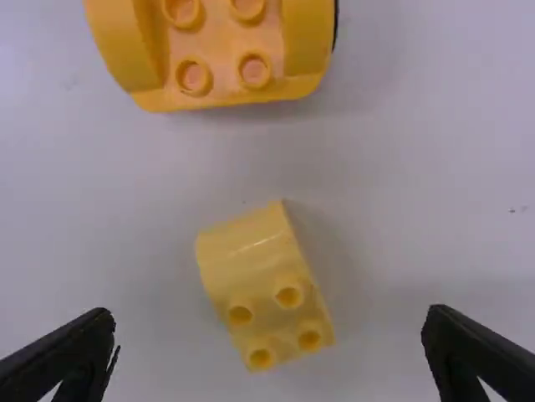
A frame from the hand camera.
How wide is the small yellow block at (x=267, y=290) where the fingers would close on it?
3.0 centimetres
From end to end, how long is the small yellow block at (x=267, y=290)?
4.8 centimetres
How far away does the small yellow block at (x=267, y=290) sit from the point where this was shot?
9.7 centimetres
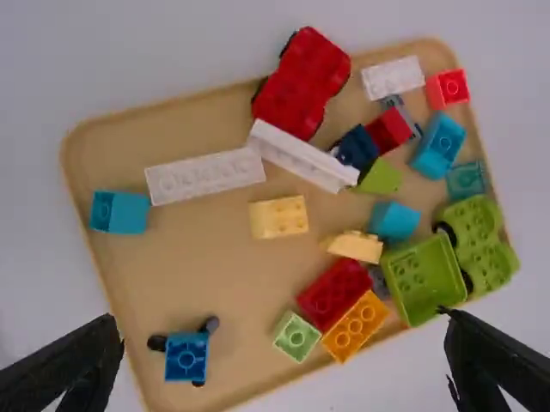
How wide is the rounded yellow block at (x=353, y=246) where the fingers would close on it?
2.3 centimetres
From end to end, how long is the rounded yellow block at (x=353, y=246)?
4.7 centimetres
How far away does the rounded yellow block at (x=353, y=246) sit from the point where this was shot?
28.7 centimetres
